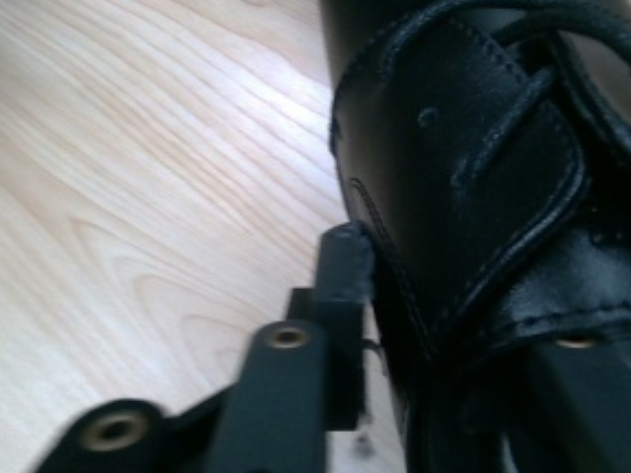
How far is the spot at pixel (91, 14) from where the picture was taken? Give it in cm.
It's 25.4 centimeters away.

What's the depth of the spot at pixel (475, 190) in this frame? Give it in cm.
Approximately 7.8 centimeters.

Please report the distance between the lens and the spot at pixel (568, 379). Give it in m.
0.060 meters or so.

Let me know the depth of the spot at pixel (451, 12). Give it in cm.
The spot at pixel (451, 12) sits about 9.1 centimeters away.

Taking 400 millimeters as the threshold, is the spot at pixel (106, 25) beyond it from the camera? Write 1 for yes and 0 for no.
0

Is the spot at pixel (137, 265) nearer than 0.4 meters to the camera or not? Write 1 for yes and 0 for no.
1

